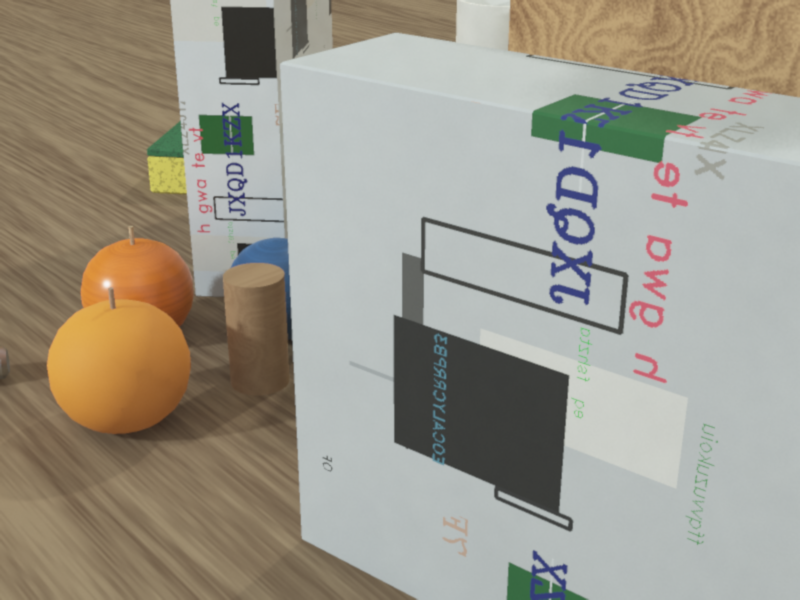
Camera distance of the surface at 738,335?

It's about 29.4 centimeters away.

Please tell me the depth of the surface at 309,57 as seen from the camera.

It's 37.2 centimeters away.

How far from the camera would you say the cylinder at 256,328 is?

54.0 centimeters or so.

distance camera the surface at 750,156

Around 27.5 centimeters.

